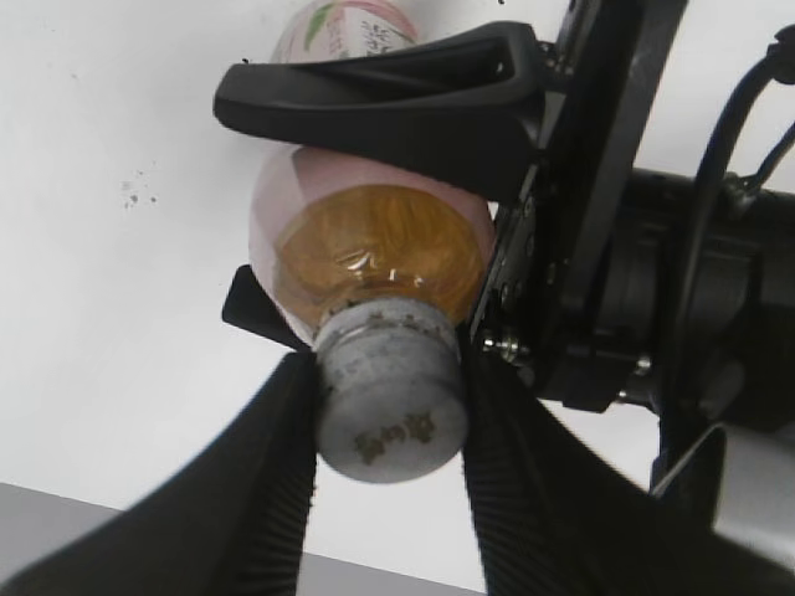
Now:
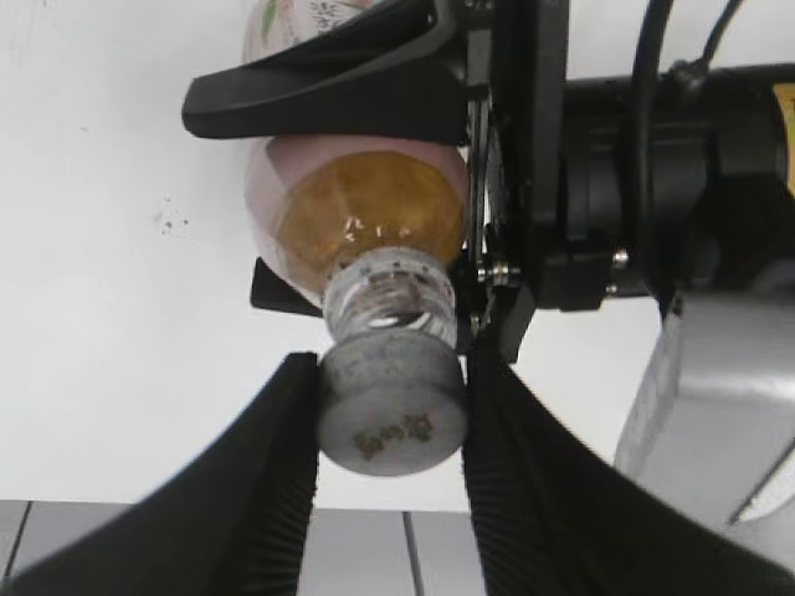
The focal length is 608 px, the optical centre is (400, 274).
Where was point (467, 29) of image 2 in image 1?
[545, 88]
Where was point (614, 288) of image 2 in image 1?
[623, 394]
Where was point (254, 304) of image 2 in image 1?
[223, 317]
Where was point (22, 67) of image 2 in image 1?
out of view
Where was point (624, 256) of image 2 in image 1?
[647, 363]
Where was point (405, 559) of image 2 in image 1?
out of view
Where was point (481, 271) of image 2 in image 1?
[488, 341]
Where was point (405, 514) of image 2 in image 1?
hidden
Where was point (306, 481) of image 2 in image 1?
on the gripper
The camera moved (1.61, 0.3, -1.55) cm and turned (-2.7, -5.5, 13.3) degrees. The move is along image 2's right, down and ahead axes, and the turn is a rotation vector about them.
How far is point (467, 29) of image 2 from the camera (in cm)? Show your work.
Same point in image 1: (545, 88)
Lens distortion: small
Without the rotation = (545, 88) rotated by (2.7, 5.5, -13.3) degrees = (558, 15)
Shift in x = 558 - 467 = 91 px
Pixels from centre = 558 - 400 = 158 px
Depth = (focal length × move right - pixels from centre × move ahead) / shift = (608 × 1.61 - 158 × (-1.55)) / 91 = (978.88 - (-244.9)) / 91 = 1223.78 / 91 = 13.4 cm
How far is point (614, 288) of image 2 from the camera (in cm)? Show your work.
Same point in image 1: (623, 394)
Lens distortion: small
Without the rotation = (623, 394) rotated by (2.7, 5.5, -13.3) degrees = (709, 306)
Shift in x = 709 - 614 = 95 px
Pixels from centre = 709 - 400 = 309 px
Depth = (focal length × move right - pixels from centre × move ahead) / shift = (608 × 1.61 - 309 × (-1.55)) / 95 = (978.88 - (-478.95)) / 95 = 1457.83 / 95 = 15.3 cm
